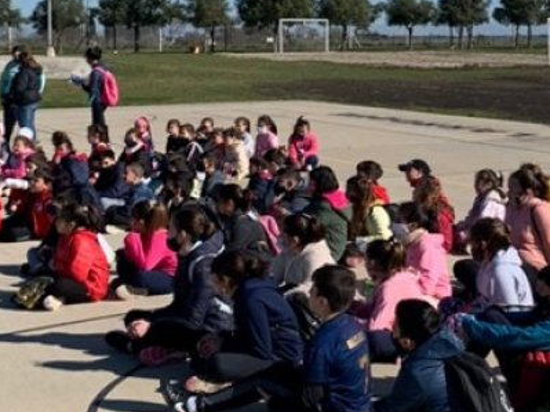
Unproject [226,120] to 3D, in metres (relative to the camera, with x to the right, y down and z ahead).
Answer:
(-1.14, -2.04, 30.90)

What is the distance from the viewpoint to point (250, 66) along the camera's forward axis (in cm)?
5858

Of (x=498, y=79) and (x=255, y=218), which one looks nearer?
(x=255, y=218)

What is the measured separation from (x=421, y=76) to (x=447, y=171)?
32.0 meters

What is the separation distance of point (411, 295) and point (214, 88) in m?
36.1

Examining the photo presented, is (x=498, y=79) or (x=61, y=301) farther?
(x=498, y=79)

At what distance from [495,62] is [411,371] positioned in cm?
5896

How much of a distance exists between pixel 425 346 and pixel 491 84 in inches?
1580

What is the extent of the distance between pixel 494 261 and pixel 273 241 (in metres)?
3.47

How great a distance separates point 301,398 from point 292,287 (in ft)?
6.86

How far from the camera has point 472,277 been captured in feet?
31.3

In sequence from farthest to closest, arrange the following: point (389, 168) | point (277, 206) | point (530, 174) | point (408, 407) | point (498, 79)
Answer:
point (498, 79)
point (389, 168)
point (277, 206)
point (530, 174)
point (408, 407)

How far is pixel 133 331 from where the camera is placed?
341 inches

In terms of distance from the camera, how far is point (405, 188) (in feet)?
59.5

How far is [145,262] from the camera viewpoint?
10.8 m

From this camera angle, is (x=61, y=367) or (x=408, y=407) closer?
(x=408, y=407)

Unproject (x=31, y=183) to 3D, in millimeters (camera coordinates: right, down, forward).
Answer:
(-2570, -232, 13881)

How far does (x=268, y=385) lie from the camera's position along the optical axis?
7258 mm

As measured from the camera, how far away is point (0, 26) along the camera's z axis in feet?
260

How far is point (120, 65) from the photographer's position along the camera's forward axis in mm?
56409

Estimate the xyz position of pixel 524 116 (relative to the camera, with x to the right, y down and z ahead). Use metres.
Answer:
(6.13, -2.21, 31.17)

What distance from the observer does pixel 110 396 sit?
8.01 m

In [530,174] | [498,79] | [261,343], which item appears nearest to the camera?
[261,343]
